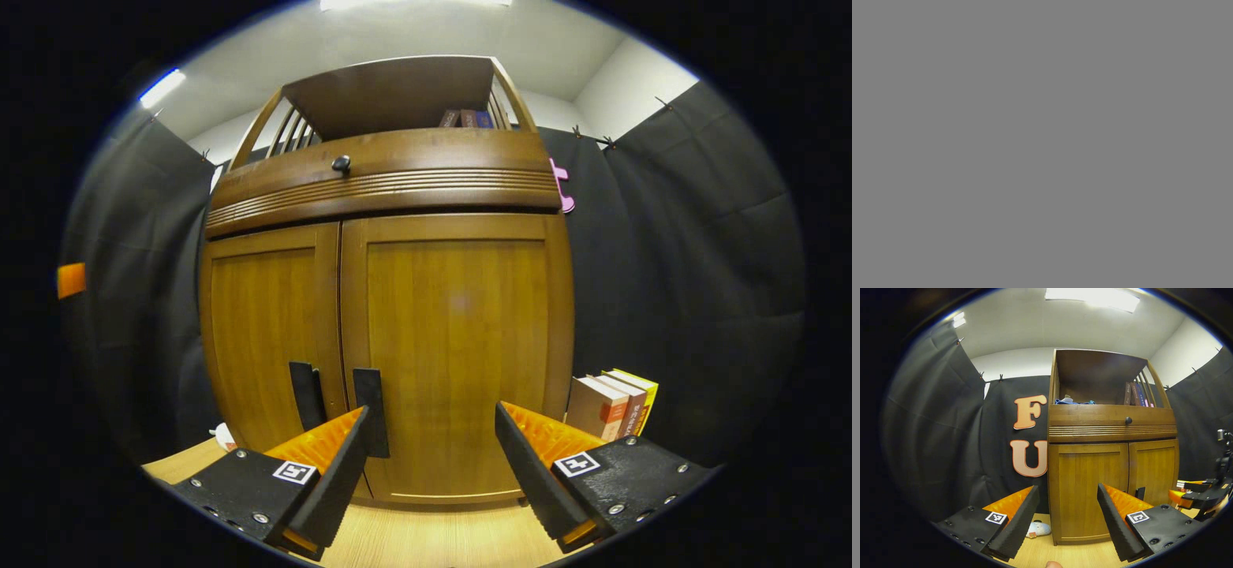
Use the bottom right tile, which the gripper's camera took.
(1) does the surface at (1088, 507) sit closer to the lens than the surface at (991, 500) does
Write 1 for yes and 0 for no.
Solution: 1
(2) does the surface at (1018, 427) sit closer to the lens than the surface at (1077, 436) does
Write 1 for yes and 0 for no.
Solution: 0
(3) does the surface at (1067, 439) sit closer to the lens than the surface at (1046, 503) does
Write 1 for yes and 0 for no.
Solution: 1
(4) In this picture, how far from the camera is the surface at (1088, 473) in mm? Number only.
Solution: 371
(5) Not the pixel distance, the real one: how far is the surface at (1067, 439) from the surface at (1088, 473) in mm? Number only.
Solution: 150
